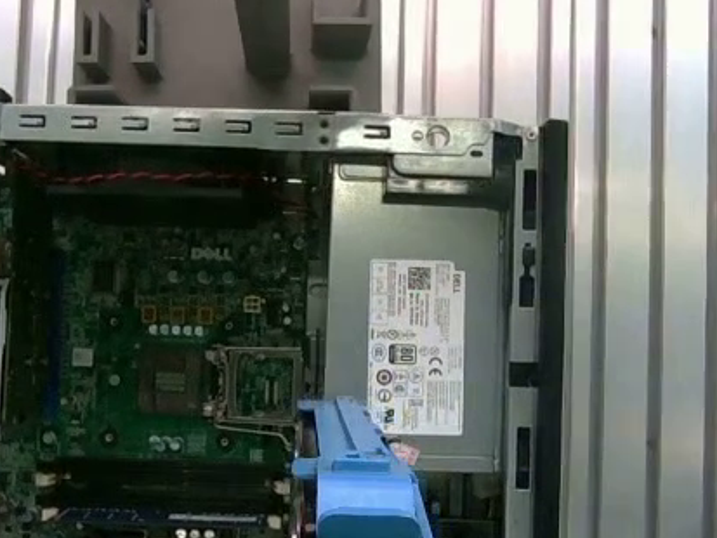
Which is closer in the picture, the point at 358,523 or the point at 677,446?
the point at 358,523

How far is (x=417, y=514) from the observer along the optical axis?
0.400 ft

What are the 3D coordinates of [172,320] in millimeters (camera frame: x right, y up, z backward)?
(-118, -33, -431)

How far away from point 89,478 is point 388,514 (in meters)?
0.36

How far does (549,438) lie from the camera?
0.969ft

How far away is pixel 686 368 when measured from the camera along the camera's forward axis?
1.588 feet

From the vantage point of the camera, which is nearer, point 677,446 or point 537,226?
point 537,226

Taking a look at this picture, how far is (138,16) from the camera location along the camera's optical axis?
44.5 cm

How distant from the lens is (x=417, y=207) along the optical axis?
0.32 metres

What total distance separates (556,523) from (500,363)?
7.1 cm

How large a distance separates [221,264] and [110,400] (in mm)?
113

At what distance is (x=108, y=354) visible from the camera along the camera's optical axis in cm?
43.3

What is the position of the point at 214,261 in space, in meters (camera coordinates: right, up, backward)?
(-0.094, 0.005, -0.444)

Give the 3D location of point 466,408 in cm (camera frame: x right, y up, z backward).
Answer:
(4.7, -6.2, -30.7)

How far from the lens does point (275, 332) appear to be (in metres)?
0.44

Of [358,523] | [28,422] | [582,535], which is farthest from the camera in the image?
[582,535]

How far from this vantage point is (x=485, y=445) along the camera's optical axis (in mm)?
306

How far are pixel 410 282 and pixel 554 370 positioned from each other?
7.2cm

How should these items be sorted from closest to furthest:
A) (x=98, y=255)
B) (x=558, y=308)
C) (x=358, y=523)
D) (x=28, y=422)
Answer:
1. (x=358, y=523)
2. (x=558, y=308)
3. (x=28, y=422)
4. (x=98, y=255)

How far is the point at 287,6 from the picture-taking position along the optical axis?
37.4 cm

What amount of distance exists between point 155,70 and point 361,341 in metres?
0.26

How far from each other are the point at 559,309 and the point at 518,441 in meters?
0.06

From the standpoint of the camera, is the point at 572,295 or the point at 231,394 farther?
the point at 572,295
